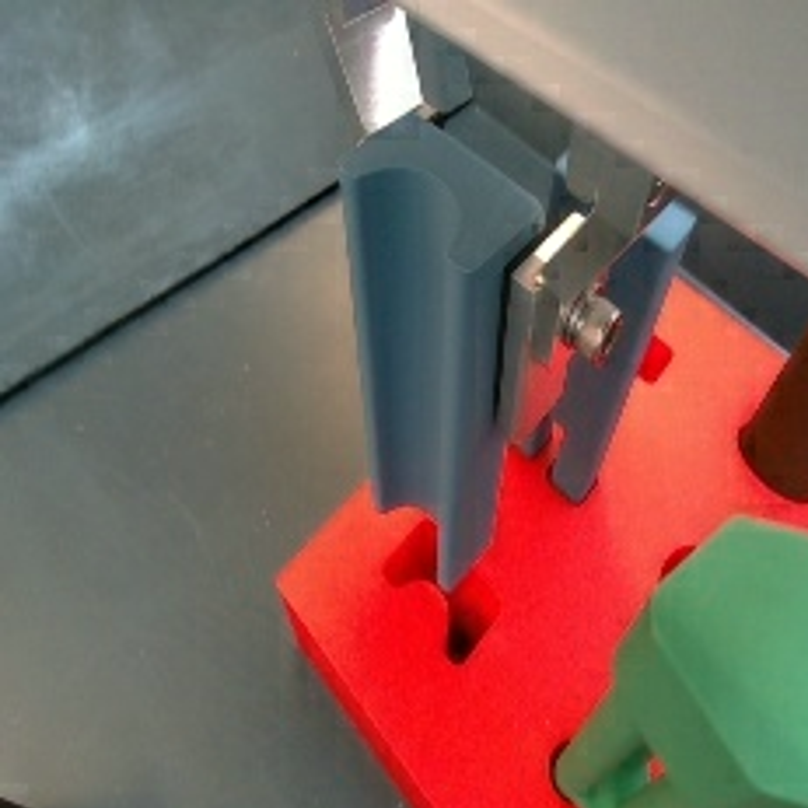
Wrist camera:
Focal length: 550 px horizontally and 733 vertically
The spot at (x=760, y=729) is 0.150 metres above the work surface.
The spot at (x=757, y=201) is 0.204 metres above the work surface.
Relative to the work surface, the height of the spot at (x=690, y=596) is 0.150 metres.
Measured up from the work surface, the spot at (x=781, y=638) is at 0.151 metres.
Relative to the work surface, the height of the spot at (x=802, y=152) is 0.210 metres.
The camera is 0.243 metres above the work surface.
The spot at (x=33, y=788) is 0.000 metres above the work surface.
